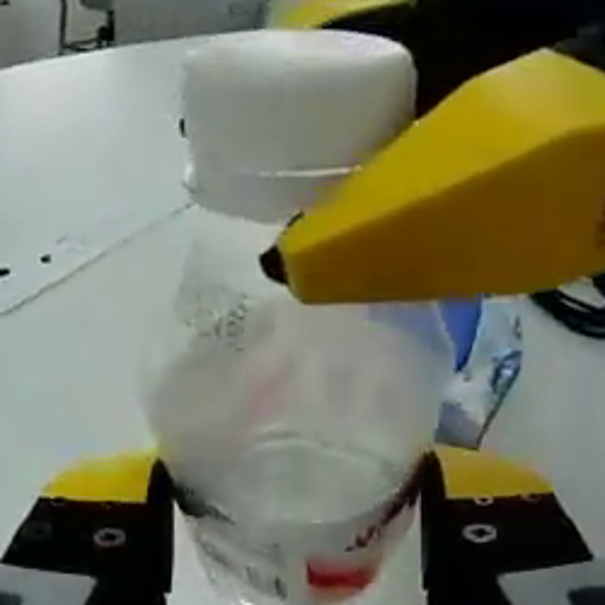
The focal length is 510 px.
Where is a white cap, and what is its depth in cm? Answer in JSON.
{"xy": [286, 107], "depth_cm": 6.0}
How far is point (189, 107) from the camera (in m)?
0.069
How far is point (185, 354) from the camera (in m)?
0.084
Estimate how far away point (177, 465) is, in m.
0.091
